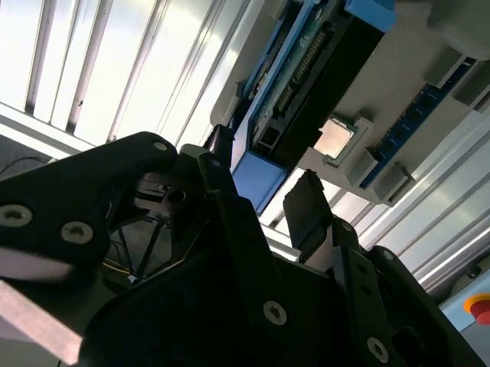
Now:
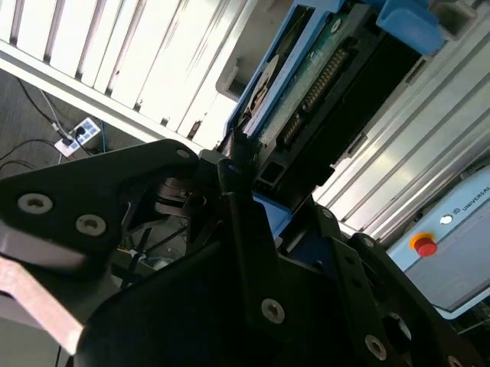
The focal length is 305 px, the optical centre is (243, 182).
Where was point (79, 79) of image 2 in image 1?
[30, 114]
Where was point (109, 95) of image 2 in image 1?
[71, 133]
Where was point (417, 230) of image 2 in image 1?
[474, 290]
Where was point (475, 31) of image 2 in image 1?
out of view
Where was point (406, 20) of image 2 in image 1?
moved
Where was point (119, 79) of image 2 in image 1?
[83, 110]
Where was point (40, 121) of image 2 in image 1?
hidden
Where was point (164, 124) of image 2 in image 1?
hidden
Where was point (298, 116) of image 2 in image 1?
moved
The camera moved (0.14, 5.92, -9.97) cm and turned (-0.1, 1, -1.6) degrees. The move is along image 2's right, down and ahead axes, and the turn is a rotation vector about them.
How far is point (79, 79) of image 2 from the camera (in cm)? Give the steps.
In image 1: (30, 114)
Lens distortion: small
Corrected for the turn = (30, 114) rotated by (0.1, -1, 1.6) degrees = (24, 107)
Shift in x = 24 - 79 = -55 px
Pixels from centre = 24 - 243 = -219 px
Depth = (focal length · move right - pixels from centre · move ahead) / shift = (305 · 0.14 - (-219) · (-9.97)) / (-55) = (42.7 - 2183.43) / (-55) = -2140.73 / (-55) = 38.9 cm
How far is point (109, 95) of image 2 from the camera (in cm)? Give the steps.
In image 1: (71, 133)
Lens distortion: small
Corrected for the turn = (71, 133) rotated by (0.1, -1, 1.6) degrees = (65, 127)
Shift in x = 65 - 109 = -44 px
Pixels from centre = 65 - 243 = -178 px
Depth = (focal length · move right - pixels from centre · move ahead) / shift = (305 · 0.14 - (-178) · (-9.97)) / (-44) = (42.7 - 1774.66) / (-44) = -1731.96 / (-44) = 39.4 cm
